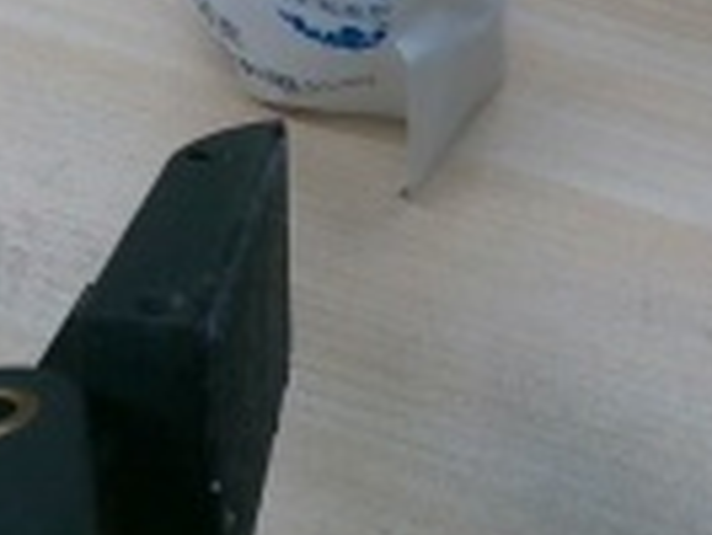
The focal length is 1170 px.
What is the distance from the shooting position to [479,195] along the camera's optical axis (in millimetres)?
184

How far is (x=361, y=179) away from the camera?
186 millimetres

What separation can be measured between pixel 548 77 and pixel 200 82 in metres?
0.060

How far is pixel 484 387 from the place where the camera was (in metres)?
0.167

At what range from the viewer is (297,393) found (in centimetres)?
16.8

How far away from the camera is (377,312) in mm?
174

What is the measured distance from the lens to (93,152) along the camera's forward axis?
19.2 cm

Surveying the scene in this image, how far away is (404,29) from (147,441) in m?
0.091

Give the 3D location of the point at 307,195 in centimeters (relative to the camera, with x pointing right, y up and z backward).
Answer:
(-0.7, 1.2, -18.5)

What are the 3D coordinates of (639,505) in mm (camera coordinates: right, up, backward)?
(38, -31, -157)

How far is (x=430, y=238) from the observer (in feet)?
0.591

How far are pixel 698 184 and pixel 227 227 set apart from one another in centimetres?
11.9

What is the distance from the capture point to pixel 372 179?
0.186 m

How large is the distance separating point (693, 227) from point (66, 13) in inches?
4.53

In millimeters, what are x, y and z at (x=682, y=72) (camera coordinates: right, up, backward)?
(57, 34, -196)

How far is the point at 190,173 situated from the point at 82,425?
1.19 inches

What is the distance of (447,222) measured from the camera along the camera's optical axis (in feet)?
0.596
